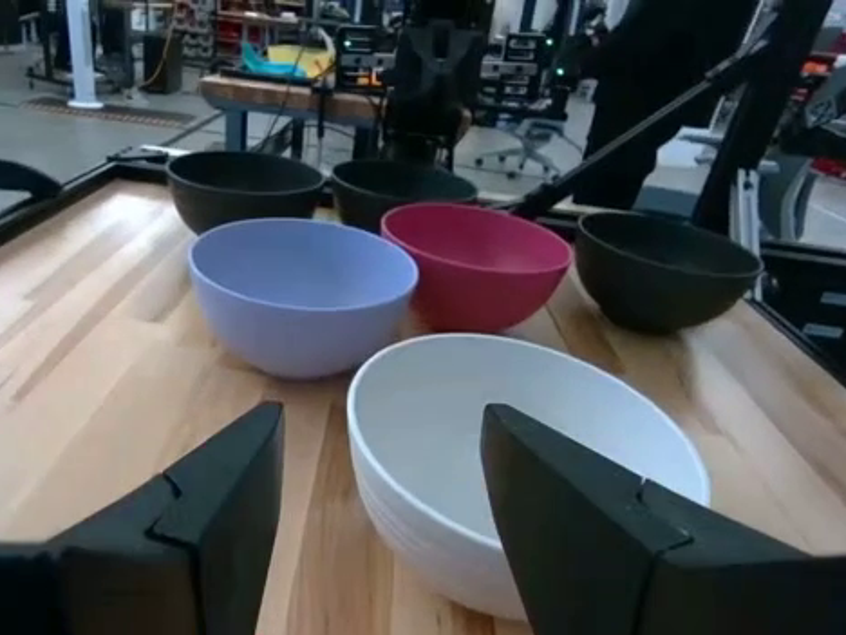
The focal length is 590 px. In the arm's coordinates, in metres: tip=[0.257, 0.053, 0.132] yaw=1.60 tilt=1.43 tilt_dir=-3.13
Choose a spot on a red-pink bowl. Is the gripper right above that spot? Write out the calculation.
Red-pink bowl: pixel (490, 254)
Where the gripper would land: below the picture
Error right in the picture ≈ 0.138 m
Error up in the picture ≈ 0.413 m
Picture right, in the arm's axes = (cos(yaw), sin(yaw)) = (cos(1.60), sin(1.60)) = (-0.029, 1.000)
Picture up, in the arm's axes = (-sin(yaw), cos(yaw)) = (-1.000, -0.029)
Move = error right × picture right + error up × picture up = 0.138 × (-0.029, 1.000) + 0.413 × (-1.000, -0.029) = (-0.417, 0.126) m
Goal = tip + move = (0.257, 0.053) + (-0.417, 0.126) = (-0.160, 0.179) m
Distance to move = √((-0.417)² + 0.126²) = 0.436 m
Lined up (within 0.02 m)? 0.436 ≥ 0.02, so no
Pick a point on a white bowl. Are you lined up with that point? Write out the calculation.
White bowl: pixel (427, 386)
Where the gripper would land: below the picture
Error right in the picture ≈ 0.047 m
Error up in the picture ≈ 0.177 m
Picture right, in the arm's axes = (cos(yaw), sin(yaw)) = (cos(1.60), sin(1.60)) = (-0.029, 1.000)
Picture up, in the arm's axes = (-sin(yaw), cos(yaw)) = (-1.000, -0.029)
Move = error right × picture right + error up × picture up = 0.047 × (-0.029, 1.000) + 0.177 × (-1.000, -0.029) = (-0.178, 0.042) m
Goal = tip + move = (0.257, 0.053) + (-0.178, 0.042) = (0.079, 0.095) m
Distance to move = √((-0.178)² + 0.042²) = 0.183 m
Lined up (within 0.02 m)? 0.183 ≥ 0.02, so no
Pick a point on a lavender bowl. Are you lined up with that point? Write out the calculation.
Lavender bowl: pixel (302, 281)
Where the gripper would land: below the picture
Error right in the picture ≈ -0.027 m
Error up in the picture ≈ 0.332 m
Picture right, in the arm's axes = (cos(yaw), sin(yaw)) = (cos(1.60), sin(1.60)) = (-0.029, 1.000)
Picture up, in the arm's axes = (-sin(yaw), cos(yaw)) = (-1.000, -0.029)
Move = error right × picture right + error up × picture up = -0.027 × (-0.029, 1.000) + 0.332 × (-1.000, -0.029) = (-0.331, -0.037) m
Goal = tip + move = (0.257, 0.053) + (-0.331, -0.037) = (-0.074, 0.016) m
Distance to move = √((-0.331)² + (-0.037)²) = 0.333 m
Lined up (within 0.02 m)? 0.333 ≥ 0.02, so no
